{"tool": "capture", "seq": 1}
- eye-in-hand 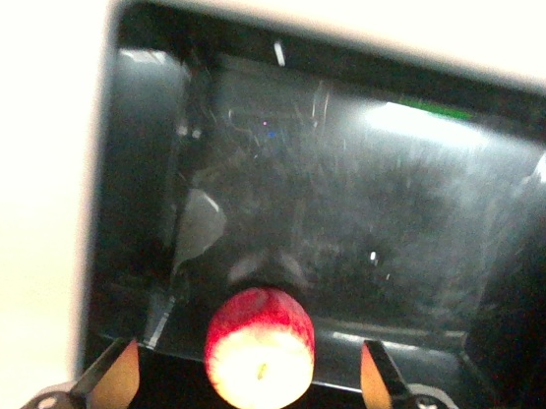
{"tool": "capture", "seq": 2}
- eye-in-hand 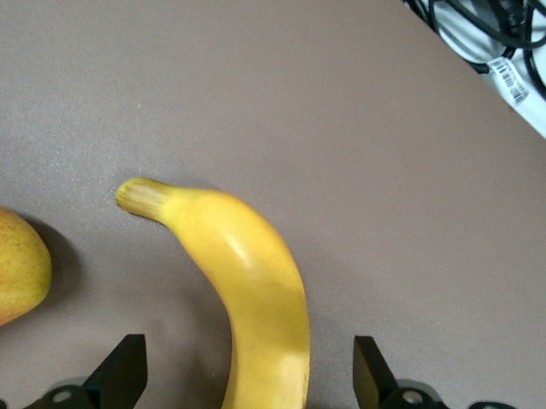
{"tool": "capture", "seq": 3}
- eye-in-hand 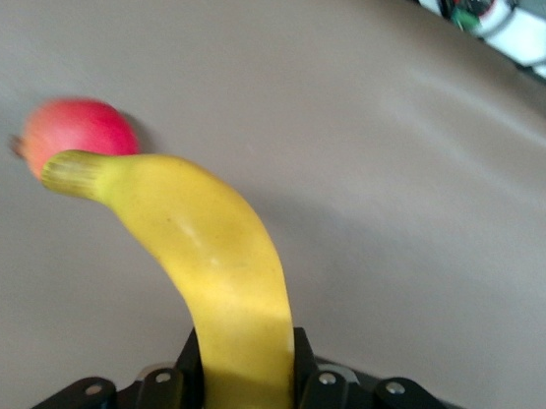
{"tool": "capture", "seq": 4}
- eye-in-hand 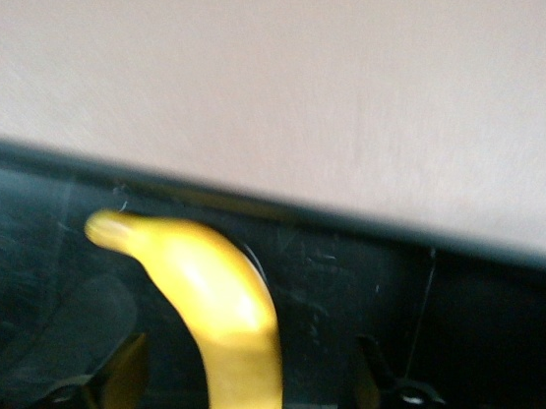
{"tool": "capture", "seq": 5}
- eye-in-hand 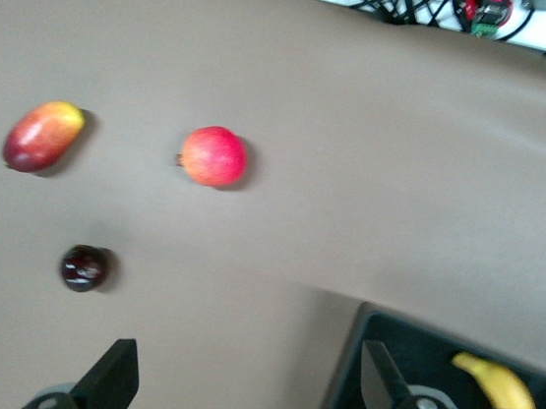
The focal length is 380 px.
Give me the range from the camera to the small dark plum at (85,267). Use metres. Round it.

~0.49 meters

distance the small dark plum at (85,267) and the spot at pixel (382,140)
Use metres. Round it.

~0.42 meters

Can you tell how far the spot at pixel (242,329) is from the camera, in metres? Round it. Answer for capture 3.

~0.12 meters

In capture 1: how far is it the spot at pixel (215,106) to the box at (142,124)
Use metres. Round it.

~0.06 meters

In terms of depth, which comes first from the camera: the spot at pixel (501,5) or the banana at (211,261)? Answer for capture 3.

the banana at (211,261)

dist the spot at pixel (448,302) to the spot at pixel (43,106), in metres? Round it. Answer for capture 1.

~0.31 meters

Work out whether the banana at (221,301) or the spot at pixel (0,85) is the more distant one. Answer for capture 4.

the spot at pixel (0,85)

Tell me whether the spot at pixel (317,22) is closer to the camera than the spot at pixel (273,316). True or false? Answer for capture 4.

false

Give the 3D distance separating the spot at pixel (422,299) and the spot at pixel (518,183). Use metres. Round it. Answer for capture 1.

~0.10 meters

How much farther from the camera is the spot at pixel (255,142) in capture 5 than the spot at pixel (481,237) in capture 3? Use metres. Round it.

0.09 meters

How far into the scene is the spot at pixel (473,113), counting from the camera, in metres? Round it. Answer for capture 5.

~0.48 meters

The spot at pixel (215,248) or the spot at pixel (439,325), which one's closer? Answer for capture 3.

the spot at pixel (215,248)

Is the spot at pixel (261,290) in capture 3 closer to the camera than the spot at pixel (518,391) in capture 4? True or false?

true

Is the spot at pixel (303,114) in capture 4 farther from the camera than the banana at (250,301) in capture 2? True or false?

true

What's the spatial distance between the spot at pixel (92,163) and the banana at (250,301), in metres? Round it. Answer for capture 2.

~0.10 meters

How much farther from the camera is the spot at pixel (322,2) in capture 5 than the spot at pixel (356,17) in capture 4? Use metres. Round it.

0.32 meters

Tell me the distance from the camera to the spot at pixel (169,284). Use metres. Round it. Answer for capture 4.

~0.16 meters

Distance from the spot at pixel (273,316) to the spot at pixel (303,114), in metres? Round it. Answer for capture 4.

~0.10 meters

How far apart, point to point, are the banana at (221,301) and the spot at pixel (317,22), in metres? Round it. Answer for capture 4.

~0.14 meters

